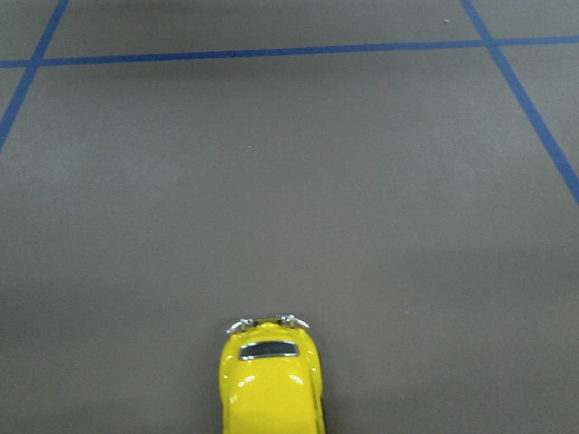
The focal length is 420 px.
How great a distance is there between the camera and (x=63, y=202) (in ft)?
0.889

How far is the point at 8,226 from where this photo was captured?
0.261 metres

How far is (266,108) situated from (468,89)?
161 millimetres

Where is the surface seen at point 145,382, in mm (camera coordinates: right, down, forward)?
(-71, 83, 206)

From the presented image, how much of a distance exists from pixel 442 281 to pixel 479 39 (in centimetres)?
25.0

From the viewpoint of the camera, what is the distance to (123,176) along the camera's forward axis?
0.930ft

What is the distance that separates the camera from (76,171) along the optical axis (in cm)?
28.6

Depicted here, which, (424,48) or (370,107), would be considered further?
(424,48)

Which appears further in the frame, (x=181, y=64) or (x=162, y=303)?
(x=181, y=64)

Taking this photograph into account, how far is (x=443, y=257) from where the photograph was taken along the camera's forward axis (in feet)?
0.803

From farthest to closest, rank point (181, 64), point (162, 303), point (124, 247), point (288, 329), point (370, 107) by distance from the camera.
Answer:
point (181, 64), point (370, 107), point (124, 247), point (162, 303), point (288, 329)

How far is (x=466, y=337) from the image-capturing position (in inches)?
8.55

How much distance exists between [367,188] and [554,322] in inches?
5.05

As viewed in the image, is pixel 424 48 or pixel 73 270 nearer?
pixel 73 270

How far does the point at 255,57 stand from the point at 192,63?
0.054m

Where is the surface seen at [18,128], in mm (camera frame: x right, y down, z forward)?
(-203, -65, 311)

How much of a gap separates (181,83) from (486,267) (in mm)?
263

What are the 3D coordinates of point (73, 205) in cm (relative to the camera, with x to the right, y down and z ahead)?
(-14.0, -0.6, 27.0)

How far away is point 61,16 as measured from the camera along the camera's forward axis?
398mm

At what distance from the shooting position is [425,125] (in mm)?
309

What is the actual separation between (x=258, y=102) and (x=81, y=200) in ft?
0.479

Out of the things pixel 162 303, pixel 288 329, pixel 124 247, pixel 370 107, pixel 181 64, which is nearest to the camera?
pixel 288 329

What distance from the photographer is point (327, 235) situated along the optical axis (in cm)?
25.5
